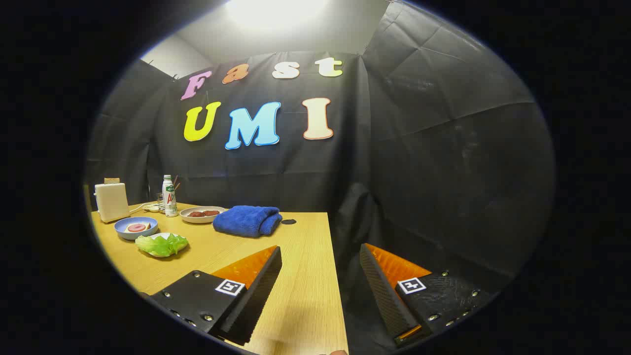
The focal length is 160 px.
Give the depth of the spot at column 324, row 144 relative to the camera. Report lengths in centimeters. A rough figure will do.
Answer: 64 centimeters
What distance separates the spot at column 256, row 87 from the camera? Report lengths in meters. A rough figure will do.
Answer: 0.57 meters
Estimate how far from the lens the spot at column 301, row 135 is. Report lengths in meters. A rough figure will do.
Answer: 0.64 meters
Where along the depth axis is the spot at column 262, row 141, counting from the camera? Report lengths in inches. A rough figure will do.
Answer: 25 inches
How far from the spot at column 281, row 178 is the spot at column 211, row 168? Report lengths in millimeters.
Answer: 357 millimeters
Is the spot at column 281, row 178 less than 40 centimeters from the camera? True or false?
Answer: False
